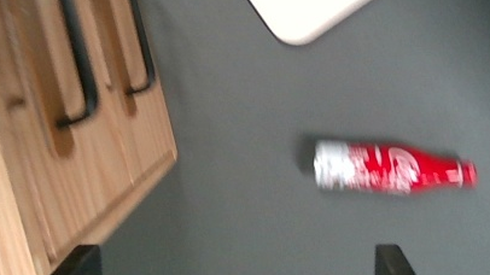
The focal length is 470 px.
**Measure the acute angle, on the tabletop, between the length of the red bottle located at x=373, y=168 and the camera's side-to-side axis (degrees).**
2 deg

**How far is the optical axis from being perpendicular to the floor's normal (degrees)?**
77 deg

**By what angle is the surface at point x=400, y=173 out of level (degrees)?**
20 deg

